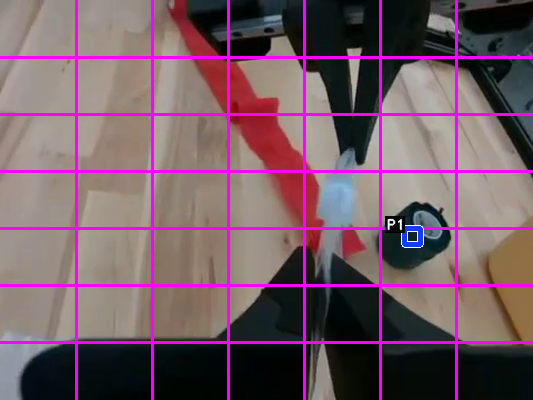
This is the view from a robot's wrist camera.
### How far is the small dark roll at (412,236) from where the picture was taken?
0.324m.

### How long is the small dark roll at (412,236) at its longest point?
0.069m.

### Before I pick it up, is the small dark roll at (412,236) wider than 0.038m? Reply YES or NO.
YES.

